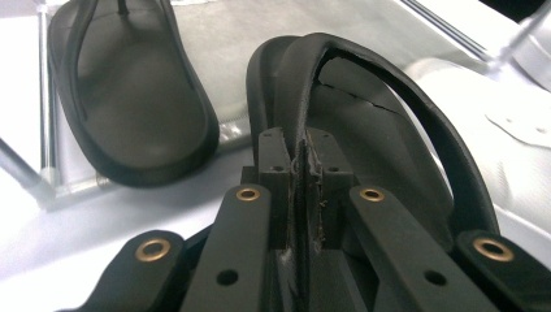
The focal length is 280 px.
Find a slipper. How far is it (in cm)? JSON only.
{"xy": [140, 115], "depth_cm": 19.7}
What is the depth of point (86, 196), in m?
0.192
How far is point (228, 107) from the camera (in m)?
0.254
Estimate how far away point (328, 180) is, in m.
0.082
